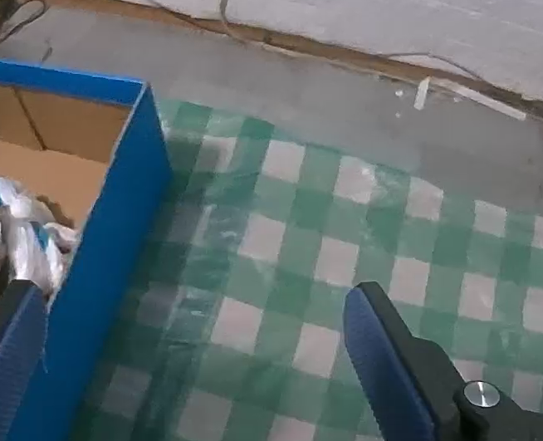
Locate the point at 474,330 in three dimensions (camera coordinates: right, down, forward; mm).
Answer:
(161, 88, 376)

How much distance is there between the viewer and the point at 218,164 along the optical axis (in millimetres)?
417

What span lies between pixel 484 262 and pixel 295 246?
156 mm

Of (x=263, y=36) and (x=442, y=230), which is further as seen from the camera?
(x=263, y=36)

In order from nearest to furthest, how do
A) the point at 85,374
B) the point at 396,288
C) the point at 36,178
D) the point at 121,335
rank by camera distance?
the point at 85,374 → the point at 121,335 → the point at 396,288 → the point at 36,178

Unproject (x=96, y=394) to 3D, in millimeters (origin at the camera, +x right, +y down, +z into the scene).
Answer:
(-118, 125, 332)

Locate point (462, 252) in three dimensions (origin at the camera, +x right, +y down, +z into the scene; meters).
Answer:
(0.155, 0.028, 0.395)

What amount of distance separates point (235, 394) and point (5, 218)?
0.20 m

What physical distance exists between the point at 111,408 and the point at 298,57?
81.7cm

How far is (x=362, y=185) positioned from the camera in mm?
407

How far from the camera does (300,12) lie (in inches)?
36.19

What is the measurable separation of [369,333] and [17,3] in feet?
4.14

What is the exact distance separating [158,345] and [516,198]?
0.74 m

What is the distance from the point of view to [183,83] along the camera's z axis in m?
0.95

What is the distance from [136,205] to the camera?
352mm

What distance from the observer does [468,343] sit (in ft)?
1.22

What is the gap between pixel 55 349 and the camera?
0.857 ft

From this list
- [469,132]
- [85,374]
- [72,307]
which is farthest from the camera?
[469,132]

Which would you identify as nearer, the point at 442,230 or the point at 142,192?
the point at 142,192

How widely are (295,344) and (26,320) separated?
0.906ft

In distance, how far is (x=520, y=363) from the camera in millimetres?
367

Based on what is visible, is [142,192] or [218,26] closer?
[142,192]

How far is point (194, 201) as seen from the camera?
40.3 centimetres
